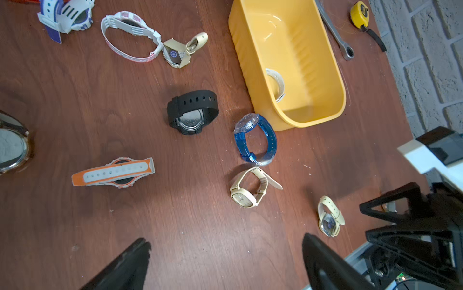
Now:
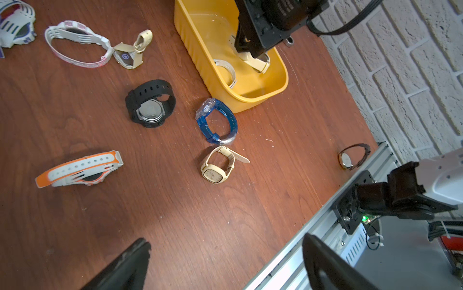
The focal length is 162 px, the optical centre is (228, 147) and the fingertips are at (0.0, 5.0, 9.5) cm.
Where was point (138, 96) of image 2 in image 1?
[181, 105]
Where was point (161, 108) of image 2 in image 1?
[201, 116]
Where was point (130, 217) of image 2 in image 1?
[152, 227]
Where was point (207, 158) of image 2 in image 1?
[240, 179]
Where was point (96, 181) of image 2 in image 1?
[127, 185]
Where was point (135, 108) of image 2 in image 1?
[176, 116]
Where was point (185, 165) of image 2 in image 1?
[214, 180]
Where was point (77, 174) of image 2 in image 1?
[110, 179]
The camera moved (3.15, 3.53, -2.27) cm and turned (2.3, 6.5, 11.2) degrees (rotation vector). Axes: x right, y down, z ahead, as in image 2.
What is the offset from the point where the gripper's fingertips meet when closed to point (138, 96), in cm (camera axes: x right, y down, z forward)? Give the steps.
In image 1: (181, 105)
Lens distortion: small
Without the rotation = (181, 105) rotated by (-2.3, -6.5, -11.2) degrees = (154, 122)
Disparity in y = 122 - 96 = 26 px
Pixels from centre = 122 - 147 = -25 px
Depth = (focal length * move down - pixels from centre * move ahead) / disparity = (162 * 3.53 - (-25) * (-2.27)) / 26 = (571.86 - 56.75) / 26 = 515.11 / 26 = 19.8 cm
Right of the camera: about -11.1 cm
Down from the camera: about -5.8 cm
From the fingertips = (right, down, depth) - fingertips = (-11.1, -5.8, 19.8) - (0.0, 5.0, 9.5) = (-11.1, -10.8, 10.3) cm
Between the fingers? no
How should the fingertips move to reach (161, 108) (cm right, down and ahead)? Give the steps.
In image 1: (201, 116)
Lens distortion: small
Without the rotation = (201, 116) rotated by (-2.3, -6.5, -11.2) degrees = (177, 130)
Disparity in y = 130 - 108 = 22 px
Pixels from centre = 130 - 147 = -17 px
Depth = (focal length * move down - pixels from centre * move ahead) / disparity = (162 * 3.53 - (-17) * (-2.27)) / 22 = (571.86 - 38.59) / 22 = 533.27 / 22 = 24.2 cm
Right of the camera: about -10.0 cm
Down from the camera: about -5.4 cm
From the fingertips = (right, down, depth) - fingertips = (-10.0, -5.4, 24.2) - (0.0, 5.0, 9.5) = (-10.0, -10.4, 14.7) cm
Between the fingers? no
